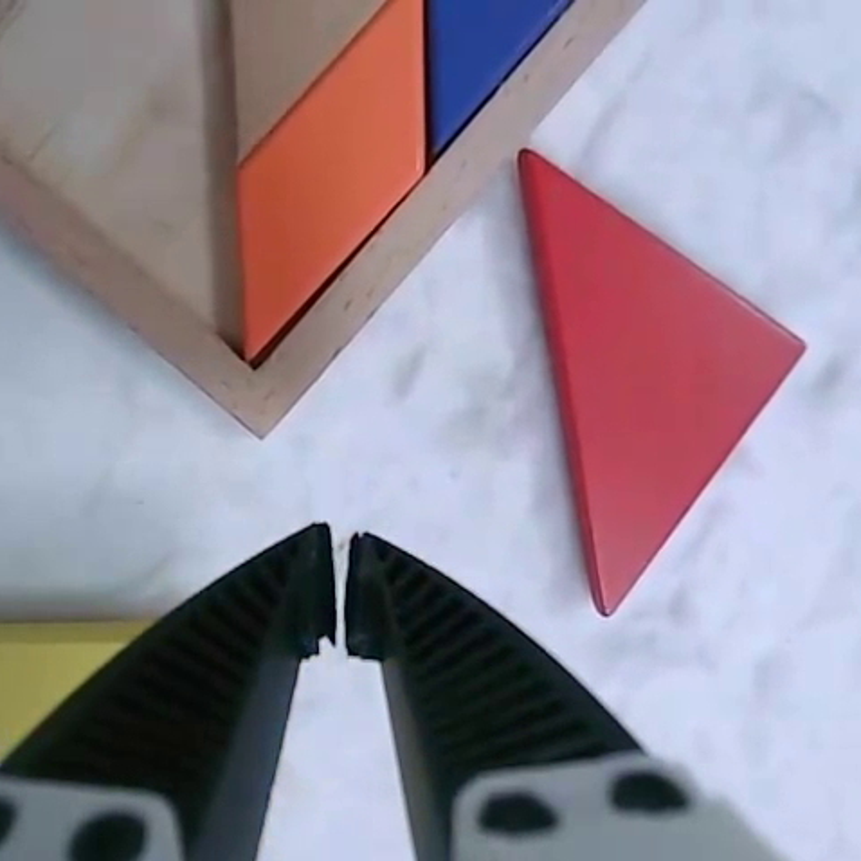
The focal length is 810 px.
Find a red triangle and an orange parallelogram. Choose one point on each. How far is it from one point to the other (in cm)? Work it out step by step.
Red triangle: pixel (667, 364), depth ~ 16.4 cm
Orange parallelogram: pixel (334, 166), depth ~ 15.0 cm
Gap in the image plane ~ 7.5 cm
Depth gap = 16.4 - 15.0 = 1.4 cm
Total distance = sqrt(gap in the image plane**2 + depth gap**2) = sqrt(7.5**2 + 1.4**2) = 7.6 cm
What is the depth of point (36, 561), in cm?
17.2
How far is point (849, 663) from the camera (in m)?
0.189
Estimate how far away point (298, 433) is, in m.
0.170
